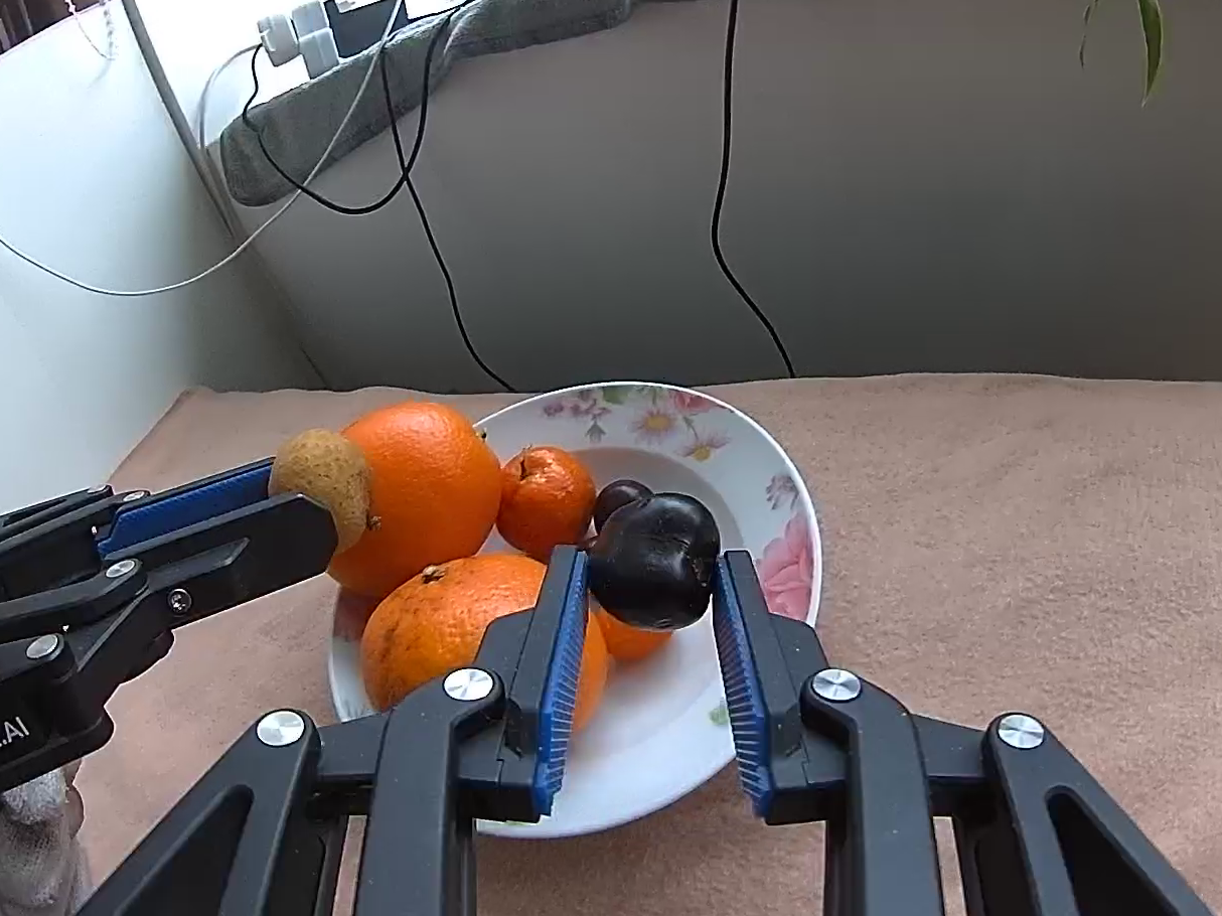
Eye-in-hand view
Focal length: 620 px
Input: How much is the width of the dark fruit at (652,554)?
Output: About 2.4 centimetres.
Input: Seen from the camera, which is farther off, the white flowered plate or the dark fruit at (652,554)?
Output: The white flowered plate.
